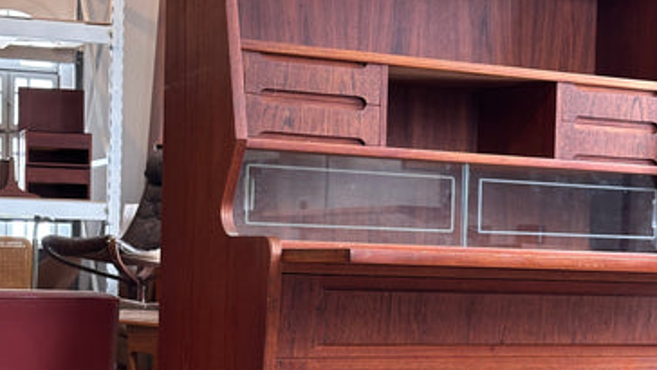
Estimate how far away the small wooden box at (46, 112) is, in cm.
712.9
